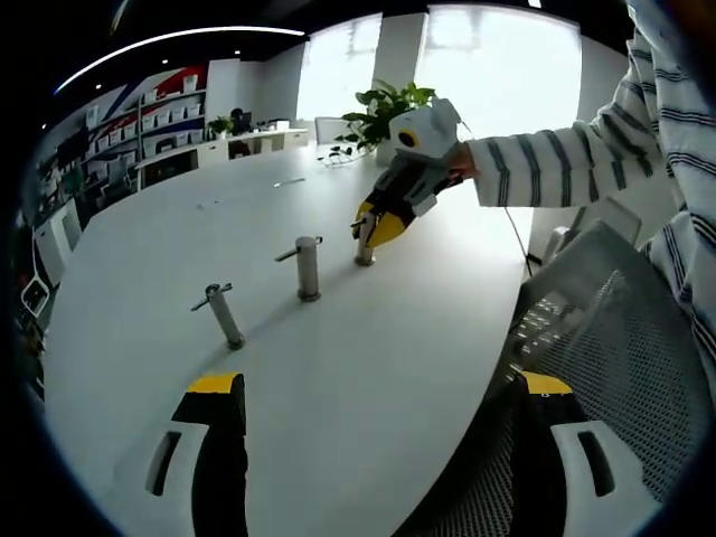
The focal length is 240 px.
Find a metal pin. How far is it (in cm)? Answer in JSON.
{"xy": [364, 257], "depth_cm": 30.0}
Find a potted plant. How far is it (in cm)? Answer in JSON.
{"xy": [369, 125], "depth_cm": 77.0}
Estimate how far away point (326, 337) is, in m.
0.208
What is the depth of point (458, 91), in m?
1.837
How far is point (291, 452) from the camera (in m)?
0.121
